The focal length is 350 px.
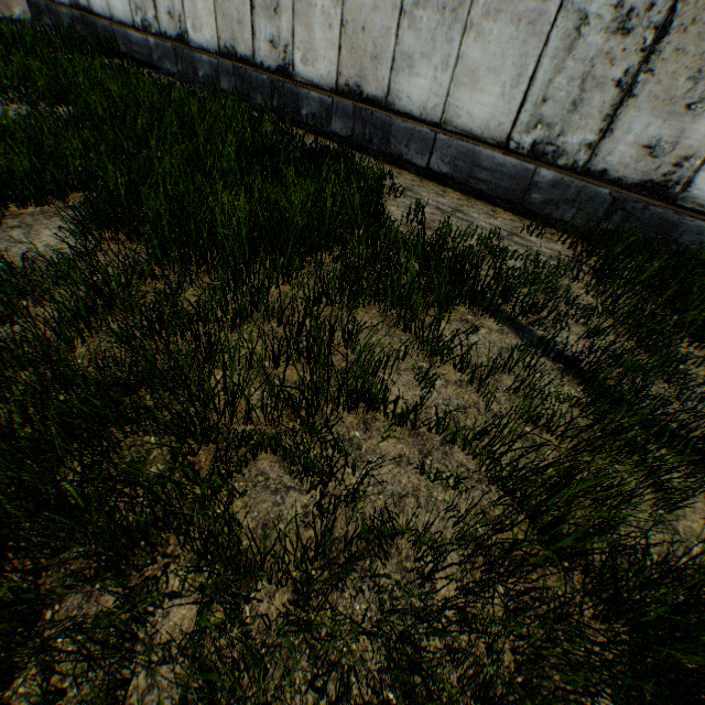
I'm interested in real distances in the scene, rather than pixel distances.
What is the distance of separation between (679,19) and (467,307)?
162 inches

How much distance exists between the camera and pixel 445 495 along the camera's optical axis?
2.30 m

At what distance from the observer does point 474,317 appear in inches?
152

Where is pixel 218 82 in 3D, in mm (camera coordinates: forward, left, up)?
(8820, 3349, 6767)

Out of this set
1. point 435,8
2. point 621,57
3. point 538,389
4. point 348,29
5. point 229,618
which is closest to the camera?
point 229,618

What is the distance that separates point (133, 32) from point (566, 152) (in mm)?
11987

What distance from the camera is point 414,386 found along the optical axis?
10.0 feet

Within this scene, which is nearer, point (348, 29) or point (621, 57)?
point (621, 57)

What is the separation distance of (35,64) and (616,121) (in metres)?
11.8

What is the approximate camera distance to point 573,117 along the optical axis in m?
5.03

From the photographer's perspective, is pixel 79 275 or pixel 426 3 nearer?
pixel 79 275

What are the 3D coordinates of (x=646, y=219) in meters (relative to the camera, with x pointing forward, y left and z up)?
(5.06, -4.22, 1.91)

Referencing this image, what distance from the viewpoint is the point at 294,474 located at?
2.36 m

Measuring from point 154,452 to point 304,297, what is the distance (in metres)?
2.02

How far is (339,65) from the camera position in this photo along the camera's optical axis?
675 centimetres

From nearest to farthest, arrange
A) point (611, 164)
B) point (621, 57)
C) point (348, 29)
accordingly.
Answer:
1. point (621, 57)
2. point (611, 164)
3. point (348, 29)

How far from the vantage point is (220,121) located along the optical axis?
20.1 feet

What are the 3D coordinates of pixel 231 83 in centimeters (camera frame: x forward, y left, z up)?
(858, 294, 655)

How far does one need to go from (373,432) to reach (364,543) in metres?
0.85

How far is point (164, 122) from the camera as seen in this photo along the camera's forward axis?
6.13 meters

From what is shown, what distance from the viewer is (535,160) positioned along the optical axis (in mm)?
5559

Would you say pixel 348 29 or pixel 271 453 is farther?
pixel 348 29

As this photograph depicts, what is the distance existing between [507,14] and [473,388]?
546 centimetres
